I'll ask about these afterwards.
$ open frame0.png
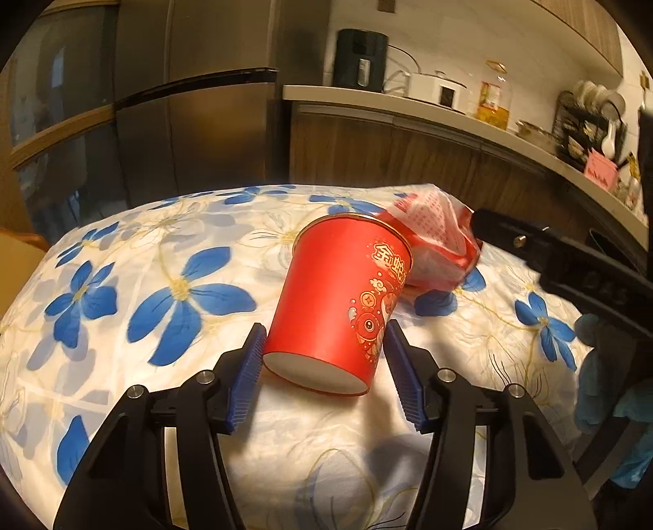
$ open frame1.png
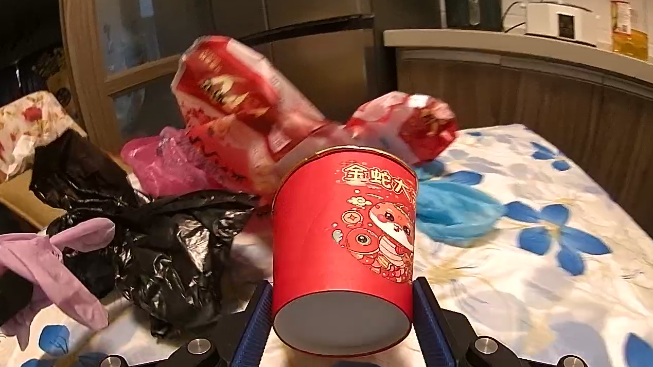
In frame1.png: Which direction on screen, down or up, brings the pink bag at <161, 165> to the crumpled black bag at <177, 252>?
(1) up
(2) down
2
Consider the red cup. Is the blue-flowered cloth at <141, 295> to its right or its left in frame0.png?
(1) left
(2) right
1
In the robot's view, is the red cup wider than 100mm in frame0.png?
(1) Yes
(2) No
2
